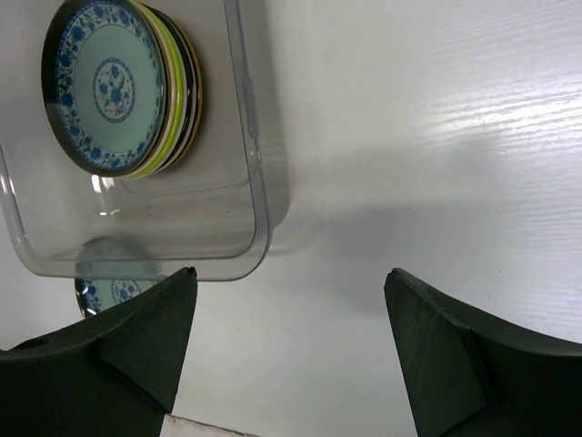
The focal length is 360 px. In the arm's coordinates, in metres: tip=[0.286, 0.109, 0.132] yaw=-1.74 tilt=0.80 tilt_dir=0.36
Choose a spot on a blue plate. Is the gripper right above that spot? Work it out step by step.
Blue plate: pixel (104, 75)
Spot straight below the gripper: (380, 219)
Offset right in the image: about -0.228 m
Offset up in the image: about 0.118 m
Image right, in the arm's axes = (cos(yaw), sin(yaw)) = (cos(-1.74), sin(-1.74)) = (-0.168, -0.986)
Image up, in the arm's axes = (-sin(yaw), cos(yaw)) = (0.986, -0.168)
Move = offset right * image right + offset up * image up = -0.228 * (-0.168, -0.986) + 0.118 * (0.986, -0.168) = (0.155, 0.205) m
New position = tip + move = (0.286, 0.109) + (0.155, 0.205) = (0.441, 0.314) m
Distance to move = sqrt(0.155^2 + 0.205^2) = 0.257 m
Lined up (within 0.02 m)? 0.257 >= 0.02, so no
